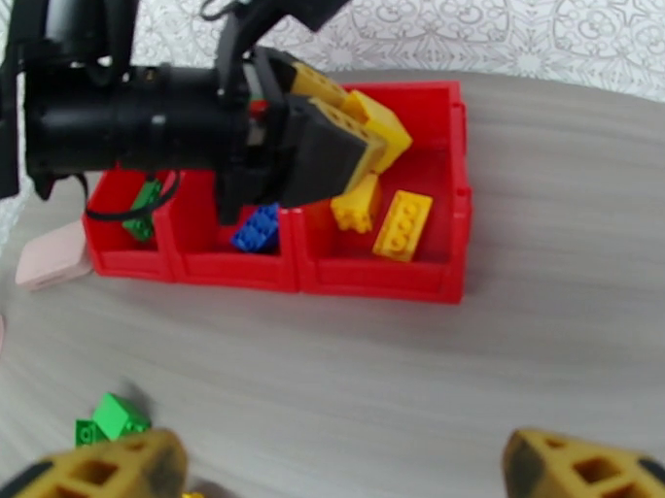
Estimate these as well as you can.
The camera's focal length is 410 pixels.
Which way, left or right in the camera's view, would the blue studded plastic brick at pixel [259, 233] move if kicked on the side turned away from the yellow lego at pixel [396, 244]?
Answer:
Right.
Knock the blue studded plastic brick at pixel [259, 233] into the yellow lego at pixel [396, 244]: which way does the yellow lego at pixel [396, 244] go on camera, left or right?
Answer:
Right.
